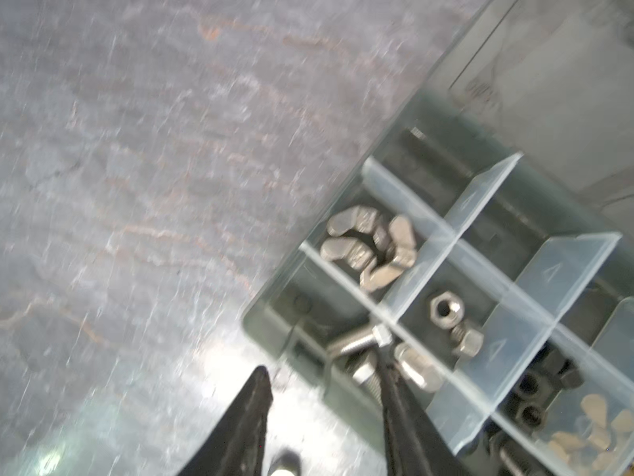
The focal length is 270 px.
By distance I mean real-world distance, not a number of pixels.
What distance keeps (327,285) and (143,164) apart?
19.1 centimetres

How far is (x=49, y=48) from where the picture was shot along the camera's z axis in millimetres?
248

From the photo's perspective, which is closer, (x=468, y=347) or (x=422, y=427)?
(x=422, y=427)

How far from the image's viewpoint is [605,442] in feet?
0.543

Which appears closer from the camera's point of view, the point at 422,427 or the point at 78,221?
the point at 422,427

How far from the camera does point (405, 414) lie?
72mm

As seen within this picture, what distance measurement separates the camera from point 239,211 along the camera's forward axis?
0.763ft

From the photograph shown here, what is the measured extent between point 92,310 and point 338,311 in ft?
0.699

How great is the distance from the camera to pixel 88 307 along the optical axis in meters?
0.238

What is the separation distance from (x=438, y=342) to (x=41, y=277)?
342 mm

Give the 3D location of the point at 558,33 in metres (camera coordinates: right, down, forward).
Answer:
(0.205, -0.163, 0.218)

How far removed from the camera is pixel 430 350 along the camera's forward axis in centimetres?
21.4

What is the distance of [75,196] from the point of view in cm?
24.2

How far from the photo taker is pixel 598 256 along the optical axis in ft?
0.523

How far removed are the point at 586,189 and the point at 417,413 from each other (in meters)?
0.251

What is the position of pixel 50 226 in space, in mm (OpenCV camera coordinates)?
(-237, -10, 243)

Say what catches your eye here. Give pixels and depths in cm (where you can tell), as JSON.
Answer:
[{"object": "translucent dividers", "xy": [471, 198]}, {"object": "silver screws", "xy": [356, 340], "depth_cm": 20.3}]

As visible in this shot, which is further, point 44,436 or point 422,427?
point 44,436
